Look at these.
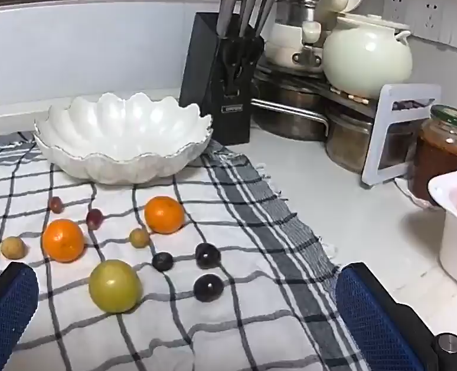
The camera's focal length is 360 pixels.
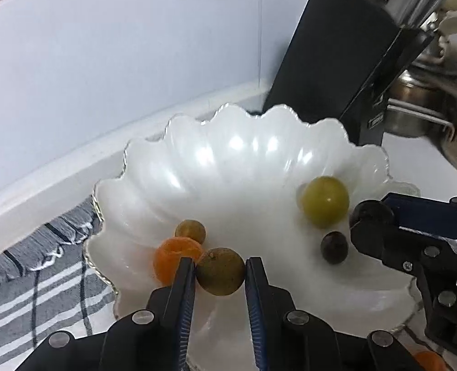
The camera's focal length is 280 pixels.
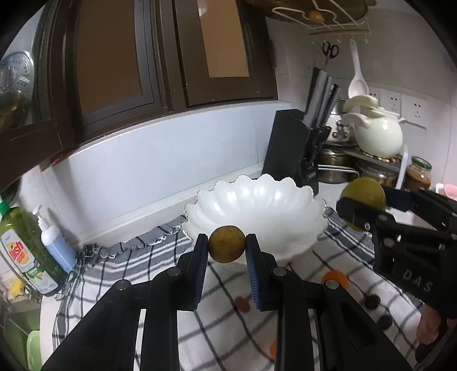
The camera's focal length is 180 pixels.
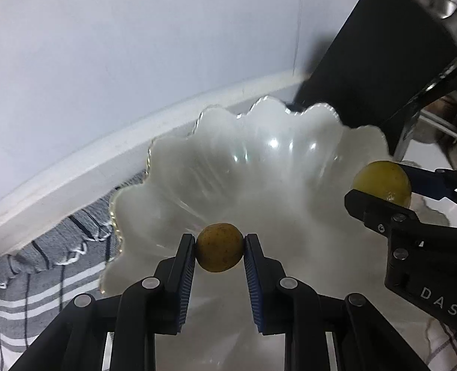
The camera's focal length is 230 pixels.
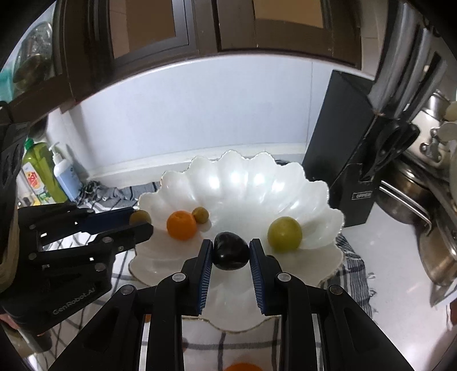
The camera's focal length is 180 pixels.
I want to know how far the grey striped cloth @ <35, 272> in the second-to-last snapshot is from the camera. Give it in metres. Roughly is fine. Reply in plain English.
Seen from the camera, the grey striped cloth @ <35, 272> in the second-to-last snapshot lies at a depth of 0.17 m.
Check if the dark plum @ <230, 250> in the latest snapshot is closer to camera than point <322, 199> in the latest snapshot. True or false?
true
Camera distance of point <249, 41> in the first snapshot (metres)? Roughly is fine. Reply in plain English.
The z-distance from the camera to point <249, 41> in the first snapshot is 0.54 m.
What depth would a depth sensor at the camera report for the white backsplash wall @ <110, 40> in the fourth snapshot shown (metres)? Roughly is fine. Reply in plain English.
Measured from the camera, the white backsplash wall @ <110, 40> in the fourth snapshot shown is 0.15 m away.
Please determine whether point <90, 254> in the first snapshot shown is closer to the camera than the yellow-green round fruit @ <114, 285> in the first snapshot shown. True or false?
false
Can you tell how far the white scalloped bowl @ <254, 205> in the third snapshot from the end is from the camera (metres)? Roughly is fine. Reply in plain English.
From the look of it, the white scalloped bowl @ <254, 205> in the third snapshot from the end is 0.43 m from the camera.
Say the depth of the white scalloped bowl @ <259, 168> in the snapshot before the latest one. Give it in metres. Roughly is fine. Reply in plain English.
The estimated depth of the white scalloped bowl @ <259, 168> in the snapshot before the latest one from the camera is 0.23 m.
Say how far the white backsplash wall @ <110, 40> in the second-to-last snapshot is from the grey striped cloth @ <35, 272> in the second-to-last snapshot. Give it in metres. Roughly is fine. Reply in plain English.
The actual distance between the white backsplash wall @ <110, 40> in the second-to-last snapshot and the grey striped cloth @ <35, 272> in the second-to-last snapshot is close to 0.25 m.
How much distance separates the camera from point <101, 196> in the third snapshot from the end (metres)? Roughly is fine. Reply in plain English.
The depth of point <101, 196> in the third snapshot from the end is 0.33 m.
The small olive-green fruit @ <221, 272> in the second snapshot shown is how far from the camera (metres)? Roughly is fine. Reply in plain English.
Along the camera's viewing axis, the small olive-green fruit @ <221, 272> in the second snapshot shown is 0.11 m out.
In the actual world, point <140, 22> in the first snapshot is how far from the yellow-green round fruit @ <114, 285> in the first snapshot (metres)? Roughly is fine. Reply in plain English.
The distance separating point <140, 22> in the first snapshot and the yellow-green round fruit @ <114, 285> in the first snapshot is roughly 0.54 m.
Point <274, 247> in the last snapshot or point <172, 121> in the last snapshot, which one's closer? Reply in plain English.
Between point <274, 247> in the last snapshot and point <172, 121> in the last snapshot, the nearer to the camera turns out to be point <274, 247> in the last snapshot.
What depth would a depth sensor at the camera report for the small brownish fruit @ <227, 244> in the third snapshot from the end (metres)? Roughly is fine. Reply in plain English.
The camera is separated from the small brownish fruit @ <227, 244> in the third snapshot from the end by 0.11 m.
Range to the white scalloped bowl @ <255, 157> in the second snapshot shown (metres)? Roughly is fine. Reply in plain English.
The distance from the camera to the white scalloped bowl @ <255, 157> in the second snapshot shown is 0.31 m.
